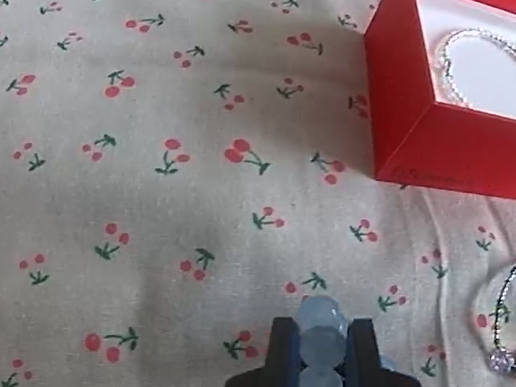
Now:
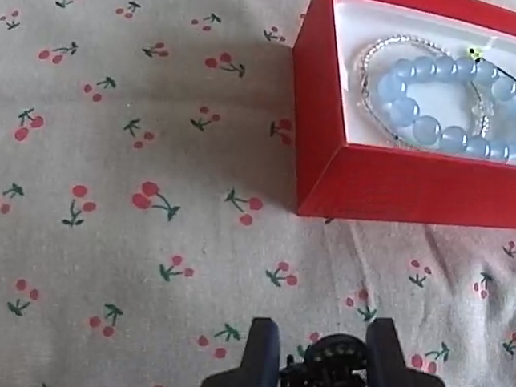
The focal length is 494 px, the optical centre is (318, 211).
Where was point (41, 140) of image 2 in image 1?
[132, 98]
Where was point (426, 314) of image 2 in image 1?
[490, 277]
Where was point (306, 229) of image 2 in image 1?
[384, 192]
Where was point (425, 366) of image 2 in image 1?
[487, 328]
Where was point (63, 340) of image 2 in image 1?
[153, 283]
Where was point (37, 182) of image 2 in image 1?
[129, 135]
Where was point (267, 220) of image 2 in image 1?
[349, 181]
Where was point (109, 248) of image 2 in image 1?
[202, 198]
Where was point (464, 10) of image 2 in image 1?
out of view
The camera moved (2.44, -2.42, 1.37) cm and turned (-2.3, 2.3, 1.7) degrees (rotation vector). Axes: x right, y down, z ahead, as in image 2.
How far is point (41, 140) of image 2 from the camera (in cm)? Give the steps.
In image 1: (132, 98)
Lens distortion: too large to triangulate
Depth by eye ≈ 17.5 cm
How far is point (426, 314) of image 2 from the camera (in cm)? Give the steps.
In image 1: (490, 277)
Lens distortion: too large to triangulate
Depth by eye ≈ 19.7 cm
